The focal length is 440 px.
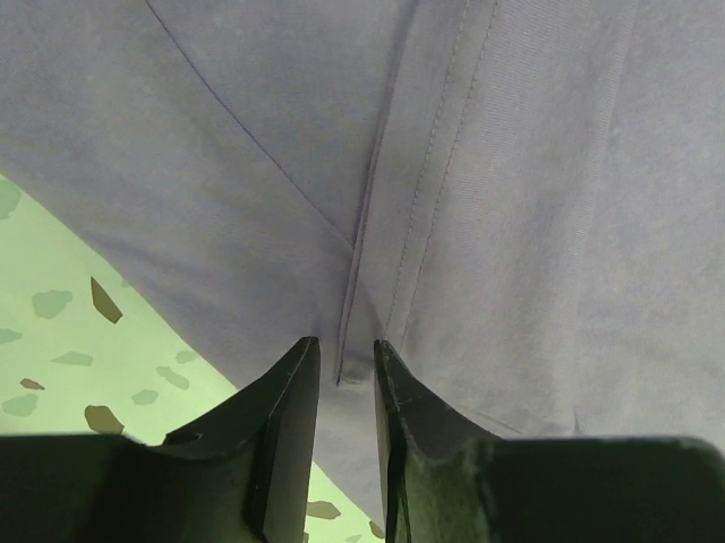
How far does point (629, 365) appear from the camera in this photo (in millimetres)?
170

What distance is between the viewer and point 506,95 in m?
0.123

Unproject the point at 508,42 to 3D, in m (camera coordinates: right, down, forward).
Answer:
(0.037, -0.062, 0.117)

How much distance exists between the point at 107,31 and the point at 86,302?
0.090m

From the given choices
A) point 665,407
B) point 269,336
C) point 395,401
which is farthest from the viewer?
point 665,407

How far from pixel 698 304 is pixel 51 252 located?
8.92 inches

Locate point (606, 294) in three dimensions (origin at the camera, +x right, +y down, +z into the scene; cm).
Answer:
(8.4, 0.7, 15.5)

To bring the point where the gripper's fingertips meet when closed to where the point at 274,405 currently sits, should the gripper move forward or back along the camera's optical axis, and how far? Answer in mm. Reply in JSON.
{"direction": "back", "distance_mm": 59}

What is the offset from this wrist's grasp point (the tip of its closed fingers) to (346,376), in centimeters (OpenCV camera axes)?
(-0.1, 1.3, 1.5)

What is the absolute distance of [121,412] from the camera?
178mm

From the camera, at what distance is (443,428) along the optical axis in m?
0.076

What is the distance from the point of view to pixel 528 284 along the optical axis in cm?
14.8

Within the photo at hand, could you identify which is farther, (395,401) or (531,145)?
(531,145)

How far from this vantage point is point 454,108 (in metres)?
0.123

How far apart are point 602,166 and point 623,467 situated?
0.125 m

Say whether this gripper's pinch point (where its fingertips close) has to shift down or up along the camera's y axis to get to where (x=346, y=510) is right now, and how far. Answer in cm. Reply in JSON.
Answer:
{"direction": "down", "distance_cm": 8.7}

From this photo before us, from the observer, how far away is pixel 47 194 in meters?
0.135

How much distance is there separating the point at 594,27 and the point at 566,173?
3.9 centimetres

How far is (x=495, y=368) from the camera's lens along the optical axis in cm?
16.3

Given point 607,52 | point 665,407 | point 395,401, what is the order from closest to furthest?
point 395,401 < point 607,52 < point 665,407

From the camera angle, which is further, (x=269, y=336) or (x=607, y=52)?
(x=269, y=336)

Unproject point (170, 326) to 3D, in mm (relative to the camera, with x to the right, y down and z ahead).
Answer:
(-71, 18, 156)

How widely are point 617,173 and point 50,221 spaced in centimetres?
18.1

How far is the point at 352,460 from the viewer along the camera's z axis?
0.619 feet

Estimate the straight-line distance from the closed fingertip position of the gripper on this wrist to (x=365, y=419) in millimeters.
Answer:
45

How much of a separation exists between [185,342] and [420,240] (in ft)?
0.303

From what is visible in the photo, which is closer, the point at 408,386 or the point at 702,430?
the point at 408,386
